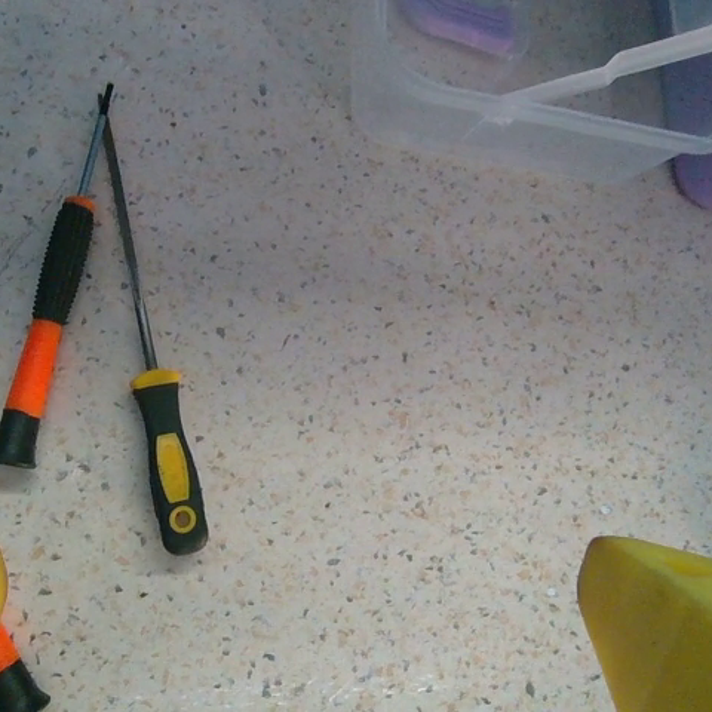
If the orange-and-black-handled screwdriver @ column 46, row 334 and the yellow-and-black-handled screwdriver @ column 166, row 472 got mixed up and traded places, where would the orange-and-black-handled screwdriver @ column 46, row 334 sit relative to the yellow-and-black-handled screwdriver @ column 166, row 472 afterward, right or left? Return JSON.
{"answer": "right"}
From the wrist camera's view, if the gripper slides left, is it moving away from or toward the orange-and-black-handled screwdriver @ column 46, row 334? Return JSON.
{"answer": "toward"}
